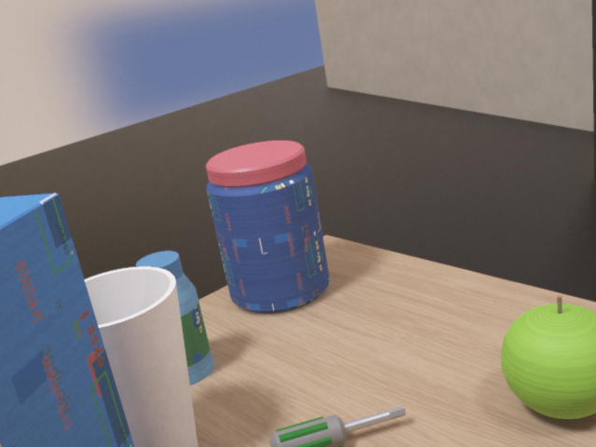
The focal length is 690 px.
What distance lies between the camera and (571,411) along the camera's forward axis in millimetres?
375

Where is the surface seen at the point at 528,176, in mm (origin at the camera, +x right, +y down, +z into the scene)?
(901, -184, 2728)

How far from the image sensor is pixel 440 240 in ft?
7.527

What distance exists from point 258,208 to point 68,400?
27.8cm

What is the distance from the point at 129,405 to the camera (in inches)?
14.69

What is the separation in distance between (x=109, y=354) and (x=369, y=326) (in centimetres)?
23.0

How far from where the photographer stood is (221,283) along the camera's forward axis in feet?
7.412

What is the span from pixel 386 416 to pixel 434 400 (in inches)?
1.63

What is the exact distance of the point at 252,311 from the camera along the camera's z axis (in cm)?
57.8

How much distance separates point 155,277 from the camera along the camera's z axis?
16.19 inches

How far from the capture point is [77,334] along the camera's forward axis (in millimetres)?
285

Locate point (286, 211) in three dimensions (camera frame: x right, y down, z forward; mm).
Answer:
(-9, -9, 541)

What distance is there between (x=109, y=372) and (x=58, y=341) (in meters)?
0.039

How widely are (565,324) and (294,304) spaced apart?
239 mm

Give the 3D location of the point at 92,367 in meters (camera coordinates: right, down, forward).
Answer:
(-0.087, 0.061, 0.293)

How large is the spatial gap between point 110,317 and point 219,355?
0.412 ft

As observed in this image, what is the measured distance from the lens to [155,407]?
38.0 centimetres

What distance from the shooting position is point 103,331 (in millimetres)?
351
